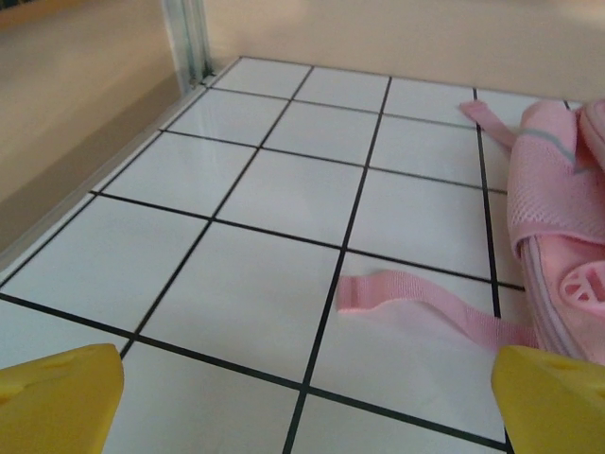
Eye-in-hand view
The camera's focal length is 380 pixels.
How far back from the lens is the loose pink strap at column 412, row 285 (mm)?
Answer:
232 millimetres
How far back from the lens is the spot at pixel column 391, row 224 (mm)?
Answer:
277 millimetres
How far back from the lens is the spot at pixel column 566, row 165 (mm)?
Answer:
248 millimetres
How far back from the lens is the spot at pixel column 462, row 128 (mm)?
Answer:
377 millimetres
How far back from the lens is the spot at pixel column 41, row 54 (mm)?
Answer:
307 millimetres
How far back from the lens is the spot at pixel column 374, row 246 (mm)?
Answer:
261 millimetres
